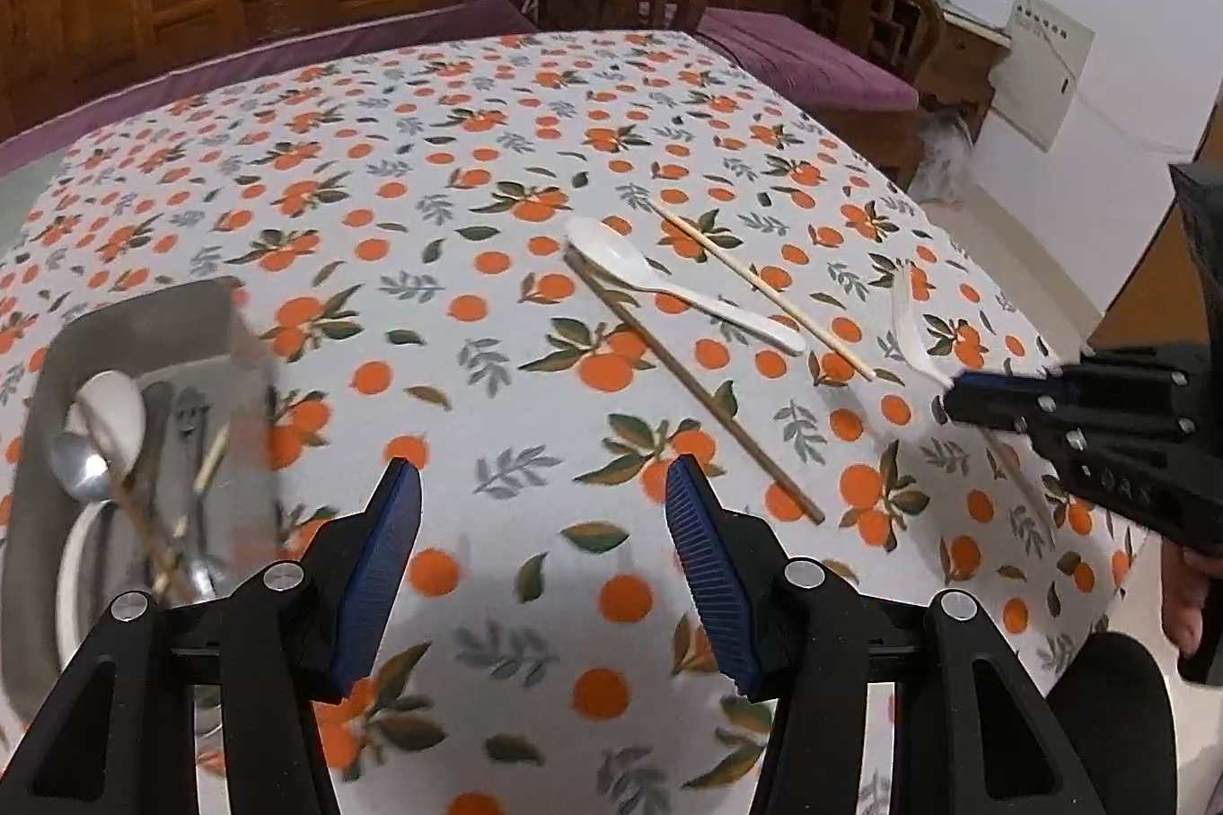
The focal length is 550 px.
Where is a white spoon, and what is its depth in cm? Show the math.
Position in the image: (602, 248)
Opposite edges: (567, 227), (795, 355)
Apparent size = √((795 − 567)² + (355 − 227)²) = 261 px
True size ≈ 15.1 cm
Distance = focal length × true size ÷ apparent size = 550 × 15.1 ÷ 261 = 31.8 cm
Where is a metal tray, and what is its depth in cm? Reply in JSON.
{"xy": [184, 337], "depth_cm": 24.7}
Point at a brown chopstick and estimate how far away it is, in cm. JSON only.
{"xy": [727, 422], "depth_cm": 25.6}
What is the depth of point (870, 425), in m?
0.254
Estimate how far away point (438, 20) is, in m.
1.022
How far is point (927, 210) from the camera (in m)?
1.342
